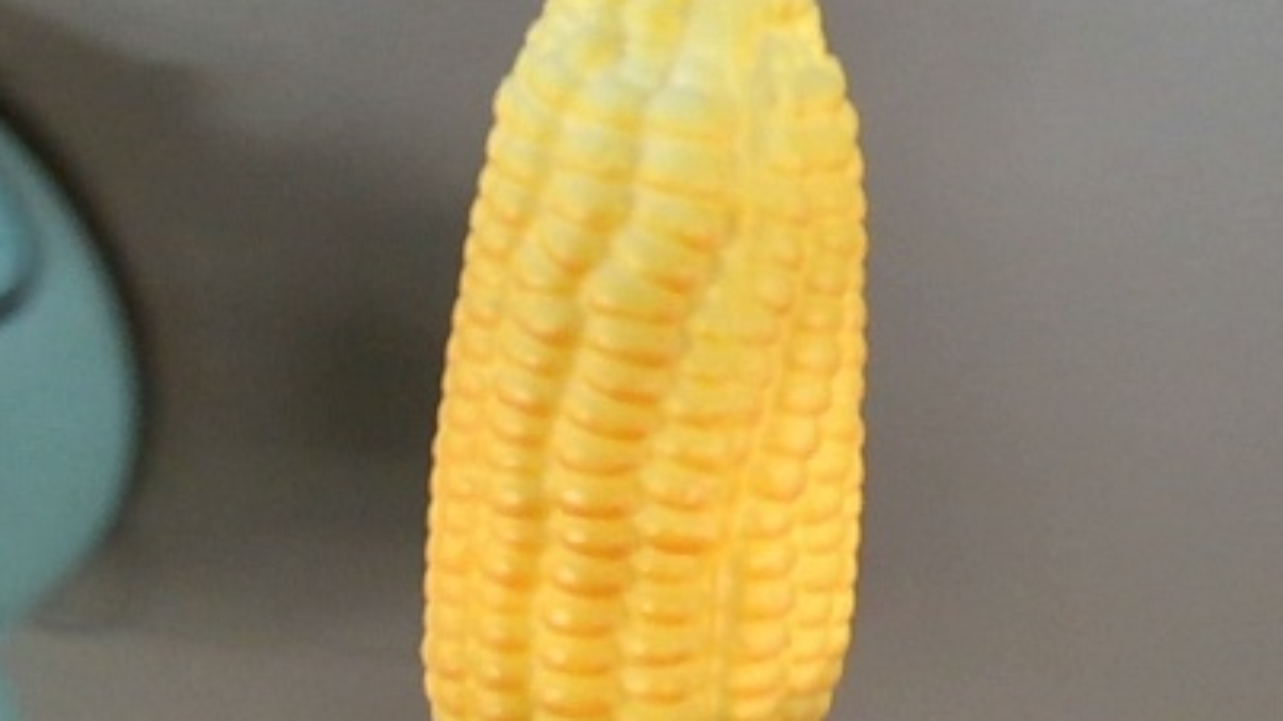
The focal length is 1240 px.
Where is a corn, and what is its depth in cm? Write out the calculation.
Pixel: (646, 489)
Edge pixels: (446, 400), (860, 426)
Apparent size = √((860 − 446)² + (426 − 400)²) = 415 px
Actual size ≈ 4.2 cm
Depth = focal length × actual size ÷ apparent size = 1240 × 4.2 ÷ 415 = 12.5 cm
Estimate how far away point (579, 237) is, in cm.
11.0
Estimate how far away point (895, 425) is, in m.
0.416
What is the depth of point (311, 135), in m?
0.407
